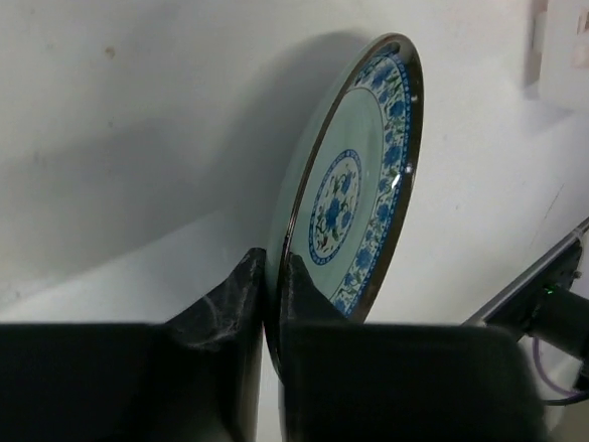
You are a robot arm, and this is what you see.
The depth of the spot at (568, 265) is 46.4 cm.
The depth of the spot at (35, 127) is 11.7 cm.
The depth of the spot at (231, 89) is 15.0 cm.
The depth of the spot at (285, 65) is 16.1 cm.
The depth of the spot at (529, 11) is 25.0 cm.
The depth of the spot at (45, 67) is 11.4 cm.
